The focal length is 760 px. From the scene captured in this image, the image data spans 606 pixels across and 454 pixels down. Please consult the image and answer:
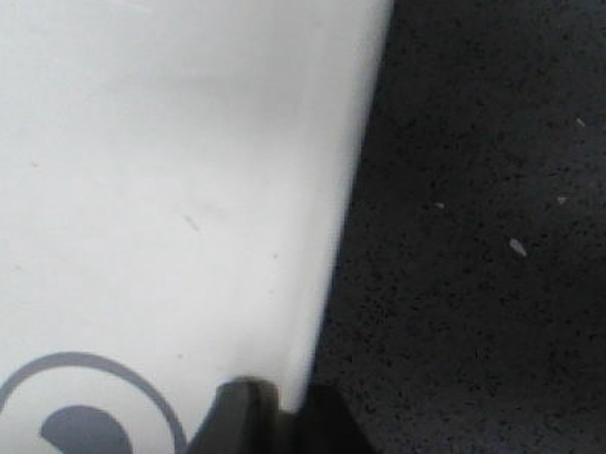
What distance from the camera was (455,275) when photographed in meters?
0.268

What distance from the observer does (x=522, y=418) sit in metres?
0.264

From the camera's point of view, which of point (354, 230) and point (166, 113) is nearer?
point (166, 113)

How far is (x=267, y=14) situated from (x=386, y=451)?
19.0cm

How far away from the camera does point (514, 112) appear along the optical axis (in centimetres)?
27.0

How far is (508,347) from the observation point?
266 mm

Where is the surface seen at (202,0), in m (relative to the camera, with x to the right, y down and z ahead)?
(-0.015, -0.034, 0.115)

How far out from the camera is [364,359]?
277mm

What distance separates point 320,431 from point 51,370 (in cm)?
5.9

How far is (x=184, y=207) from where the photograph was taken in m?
0.125

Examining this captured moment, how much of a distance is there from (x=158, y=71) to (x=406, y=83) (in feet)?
0.549

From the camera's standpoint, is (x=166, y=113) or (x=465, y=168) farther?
(x=465, y=168)

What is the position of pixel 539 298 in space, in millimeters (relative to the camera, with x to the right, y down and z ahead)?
(82, 25, 267)

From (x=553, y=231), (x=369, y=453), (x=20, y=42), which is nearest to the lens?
(x=369, y=453)

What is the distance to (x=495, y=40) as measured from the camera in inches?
10.71

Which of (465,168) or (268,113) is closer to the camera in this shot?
(268,113)

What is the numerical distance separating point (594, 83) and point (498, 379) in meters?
0.109

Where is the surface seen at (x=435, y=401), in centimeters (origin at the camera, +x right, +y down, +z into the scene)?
(4.6, 6.1, 26.6)

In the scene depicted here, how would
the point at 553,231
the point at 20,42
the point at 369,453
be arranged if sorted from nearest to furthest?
1. the point at 369,453
2. the point at 20,42
3. the point at 553,231

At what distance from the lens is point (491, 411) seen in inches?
10.43

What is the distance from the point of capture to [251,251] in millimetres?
125
